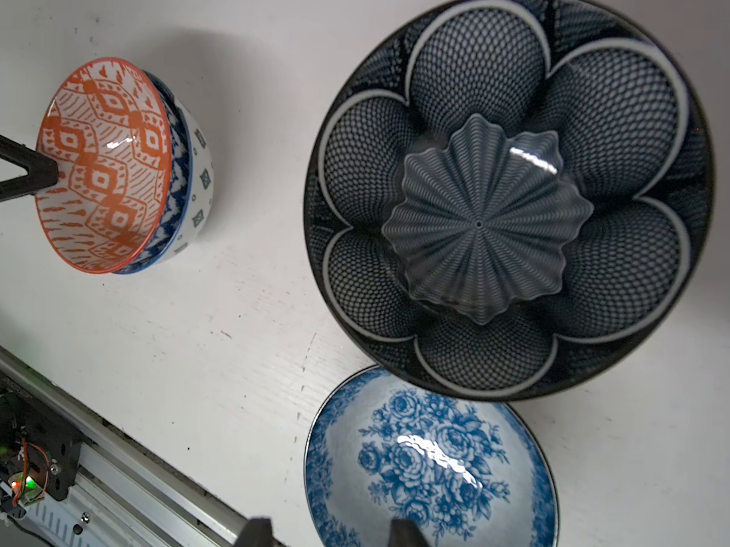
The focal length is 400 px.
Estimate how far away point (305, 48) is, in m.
0.25
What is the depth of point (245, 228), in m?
0.28
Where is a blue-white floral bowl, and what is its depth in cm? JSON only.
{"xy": [427, 489], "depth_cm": 23.0}
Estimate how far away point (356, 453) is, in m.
0.23
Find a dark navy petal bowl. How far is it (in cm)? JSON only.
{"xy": [508, 190], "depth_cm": 15.8}
